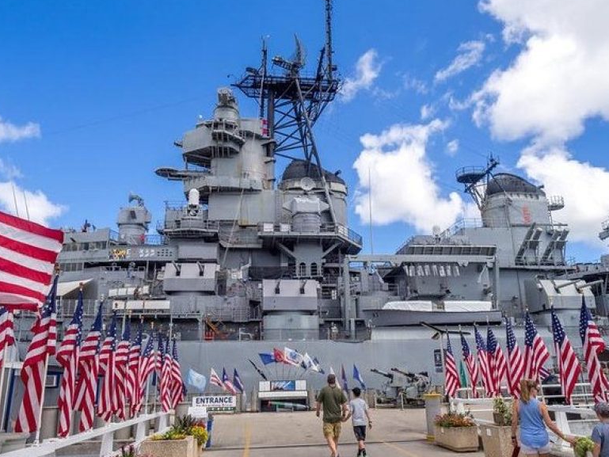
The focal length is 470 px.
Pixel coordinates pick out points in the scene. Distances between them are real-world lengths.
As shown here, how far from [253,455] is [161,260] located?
2261cm

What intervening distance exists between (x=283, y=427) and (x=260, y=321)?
43.2ft

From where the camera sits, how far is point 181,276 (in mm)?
27993

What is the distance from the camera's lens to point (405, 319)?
28.8 m

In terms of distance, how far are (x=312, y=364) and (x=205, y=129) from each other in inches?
808

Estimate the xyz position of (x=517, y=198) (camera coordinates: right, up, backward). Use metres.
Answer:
(17.93, 2.53, -39.38)

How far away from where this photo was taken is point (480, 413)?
1415 cm

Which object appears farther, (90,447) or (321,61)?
(321,61)

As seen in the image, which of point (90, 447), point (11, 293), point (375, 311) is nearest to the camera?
point (11, 293)

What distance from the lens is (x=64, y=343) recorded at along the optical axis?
23.4 ft

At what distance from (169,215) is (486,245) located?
2213 centimetres

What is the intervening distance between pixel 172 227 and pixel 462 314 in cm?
1950

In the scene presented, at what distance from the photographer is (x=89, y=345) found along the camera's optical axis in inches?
313

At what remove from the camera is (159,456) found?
26.1 ft

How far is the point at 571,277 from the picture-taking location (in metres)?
34.7

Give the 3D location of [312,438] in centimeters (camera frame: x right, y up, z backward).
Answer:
(21, -559, -1255)

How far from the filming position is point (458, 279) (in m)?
32.0

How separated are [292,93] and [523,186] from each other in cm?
2270

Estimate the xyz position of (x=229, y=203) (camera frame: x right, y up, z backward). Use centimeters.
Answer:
(-551, 180, -3451)

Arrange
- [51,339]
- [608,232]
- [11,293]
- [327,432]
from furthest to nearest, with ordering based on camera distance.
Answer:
[608,232] > [327,432] > [51,339] > [11,293]

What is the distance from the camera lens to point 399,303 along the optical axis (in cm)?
2910

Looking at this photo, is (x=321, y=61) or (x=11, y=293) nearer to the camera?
(x=11, y=293)
